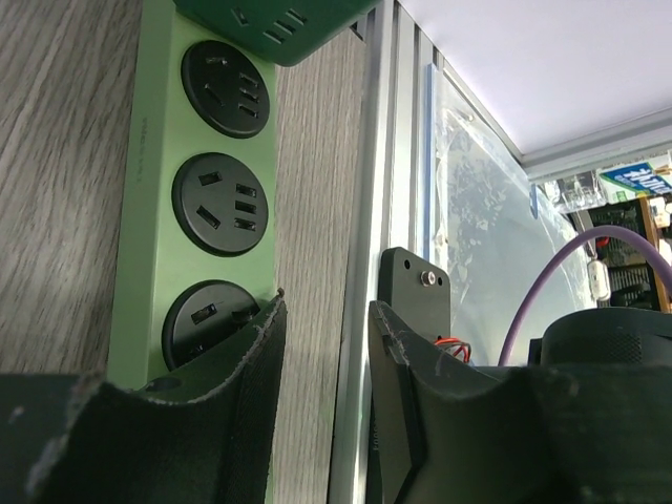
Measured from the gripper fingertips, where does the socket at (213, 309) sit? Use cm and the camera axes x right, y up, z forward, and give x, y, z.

(-3.5, 0.1, -2.0)

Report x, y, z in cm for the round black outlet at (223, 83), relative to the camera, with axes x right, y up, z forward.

(-4.1, 6.1, 14.7)

